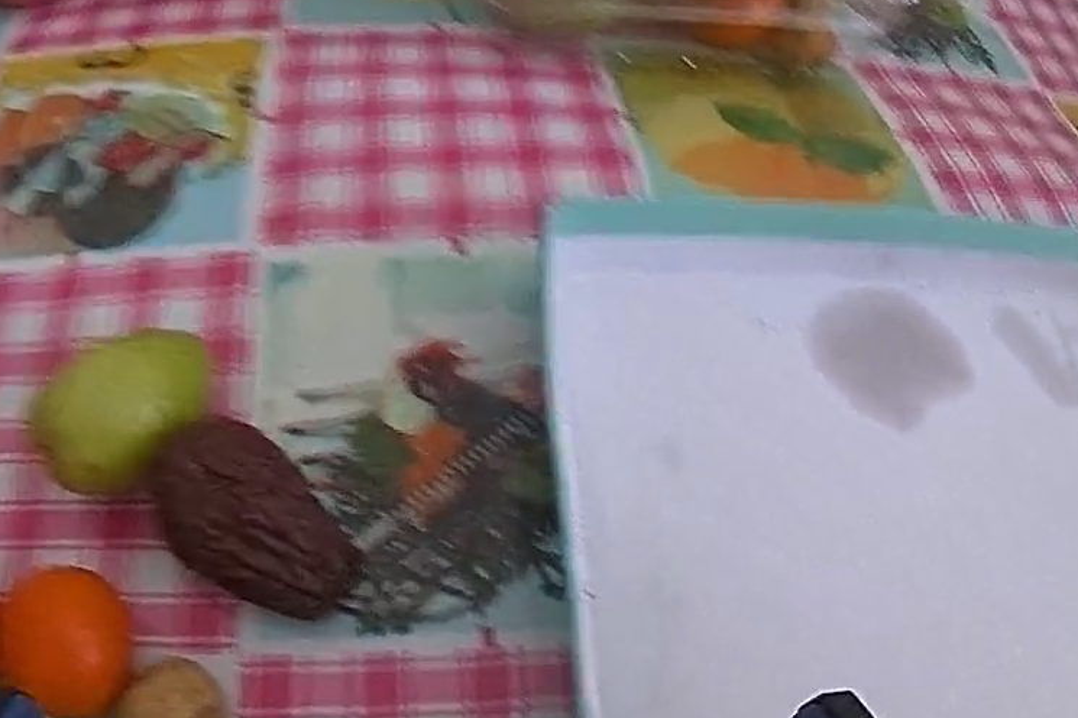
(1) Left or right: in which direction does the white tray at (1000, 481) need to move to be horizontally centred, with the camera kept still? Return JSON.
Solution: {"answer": "left"}
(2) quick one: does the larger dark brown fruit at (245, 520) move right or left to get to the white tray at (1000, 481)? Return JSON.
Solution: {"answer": "right"}
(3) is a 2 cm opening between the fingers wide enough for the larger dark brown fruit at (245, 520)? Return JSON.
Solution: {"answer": false}
